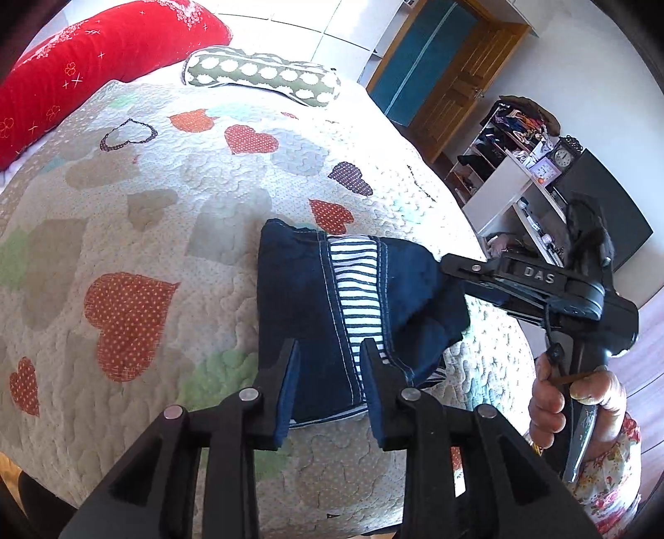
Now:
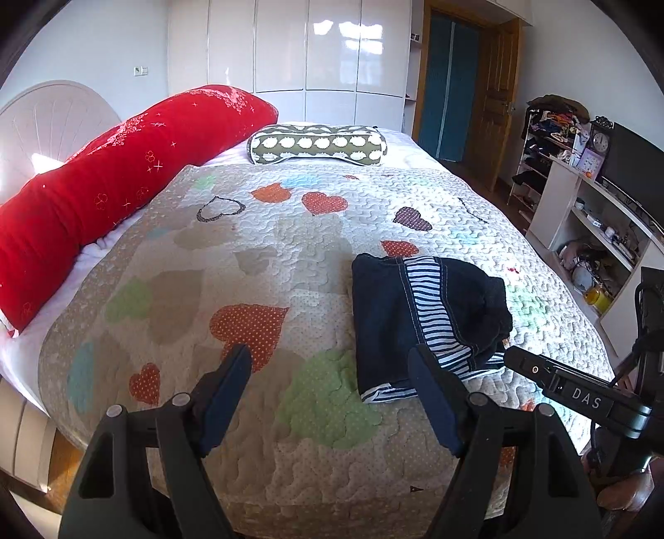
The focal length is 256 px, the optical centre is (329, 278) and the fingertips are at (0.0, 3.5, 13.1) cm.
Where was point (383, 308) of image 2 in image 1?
[295, 300]
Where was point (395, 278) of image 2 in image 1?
[313, 261]
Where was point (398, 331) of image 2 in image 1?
[313, 333]
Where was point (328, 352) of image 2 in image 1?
[225, 354]
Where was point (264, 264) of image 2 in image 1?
[158, 215]
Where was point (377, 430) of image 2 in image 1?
[287, 462]
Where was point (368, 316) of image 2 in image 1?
[276, 307]
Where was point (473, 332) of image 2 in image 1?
[412, 339]
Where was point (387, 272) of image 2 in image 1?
[303, 250]
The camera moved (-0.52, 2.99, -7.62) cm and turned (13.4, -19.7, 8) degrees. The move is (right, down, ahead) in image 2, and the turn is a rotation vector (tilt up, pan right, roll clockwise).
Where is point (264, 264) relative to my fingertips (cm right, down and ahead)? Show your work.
Match in image 1: (158, 215)
Lens distortion: too large to triangulate
Estimated depth ≈ 33.6 cm
Right of the camera ≈ -8.9 cm
Down from the camera ≈ -2.0 cm
From the fingertips = (right, down, depth) − fingertips = (-8.9, -2.0, 33.6) − (0.0, 3.5, 13.1) = (-8.9, -5.5, 20.5) cm
Between the fingers? no
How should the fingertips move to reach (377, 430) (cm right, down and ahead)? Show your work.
Match in image 1: (287, 462)
Lens distortion: too large to triangulate
Estimated depth ≈ 18.4 cm
Right of the camera ≈ 4.0 cm
Down from the camera ≈ 12.7 cm
From the fingertips = (right, down, depth) − fingertips = (4.0, 12.7, 18.4) − (0.0, 3.5, 13.1) = (4.0, 9.2, 5.3) cm
Between the fingers? no
